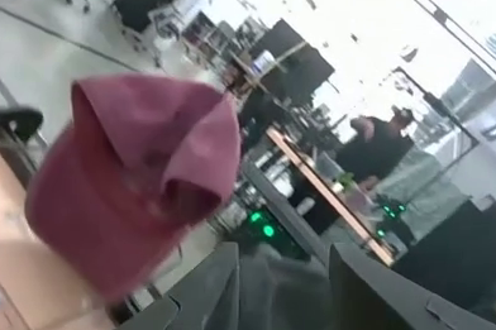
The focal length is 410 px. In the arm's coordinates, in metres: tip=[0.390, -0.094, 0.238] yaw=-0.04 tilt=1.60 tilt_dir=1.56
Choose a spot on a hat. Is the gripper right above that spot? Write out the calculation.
Hat: pixel (133, 178)
Where the gripper would land: below the picture
Offset right in the picture ≈ -0.035 m
Offset up in the picture ≈ 0.297 m
Picture right, in the arm's axes = (cos(yaw), sin(yaw)) = (cos(-0.04), sin(-0.04)) = (0.999, -0.040)
Picture up, in the arm's axes = (-sin(yaw), cos(yaw)) = (0.040, 0.999)
Move = offset right · picture right + offset up · picture up = -0.035 · (0.999, -0.040) + 0.297 · (0.040, 0.999) = (-0.023, 0.298) m
New position = tip + move = (0.390, -0.094) + (-0.023, 0.298) = (0.367, 0.204) m
Length of the move = √((-0.023)² + 0.298²) = 0.299 m
Lined up (within 0.02 m)? 0.299 ≥ 0.02, so no
